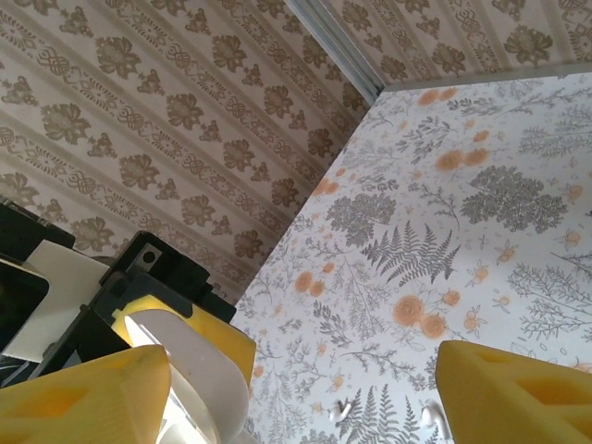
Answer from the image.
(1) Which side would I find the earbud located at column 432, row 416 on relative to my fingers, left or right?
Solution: right
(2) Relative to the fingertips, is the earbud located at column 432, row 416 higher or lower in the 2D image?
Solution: lower
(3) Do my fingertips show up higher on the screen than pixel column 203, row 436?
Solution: yes
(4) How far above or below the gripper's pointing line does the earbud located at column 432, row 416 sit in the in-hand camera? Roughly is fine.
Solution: 27 cm down
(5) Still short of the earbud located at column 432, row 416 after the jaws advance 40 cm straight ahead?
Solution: no
